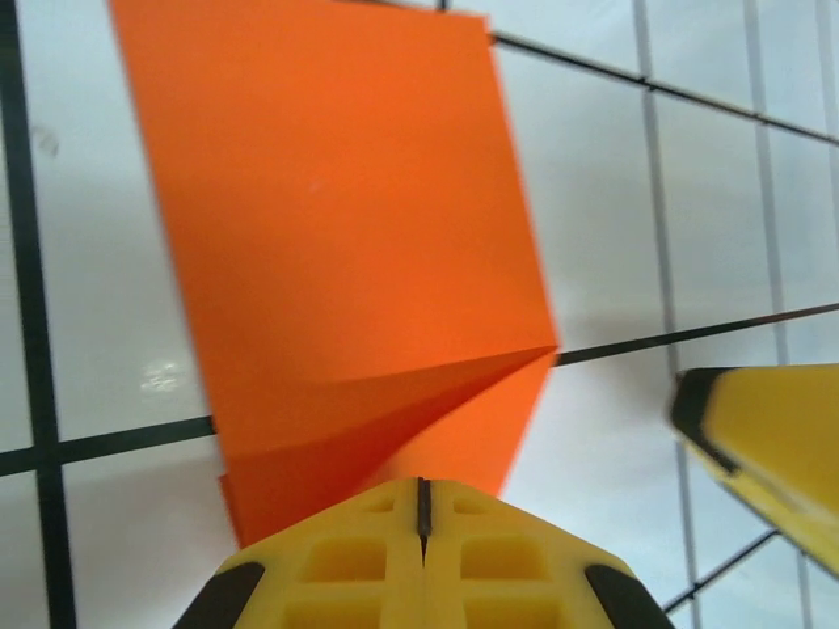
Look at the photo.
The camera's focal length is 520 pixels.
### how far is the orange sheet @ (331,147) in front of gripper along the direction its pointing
6.0 centimeters

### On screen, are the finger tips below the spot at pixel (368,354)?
yes

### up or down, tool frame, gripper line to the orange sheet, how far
5.4 centimeters up

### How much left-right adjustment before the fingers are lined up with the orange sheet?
2.2 centimeters to the left

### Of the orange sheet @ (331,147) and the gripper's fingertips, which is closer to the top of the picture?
the orange sheet @ (331,147)

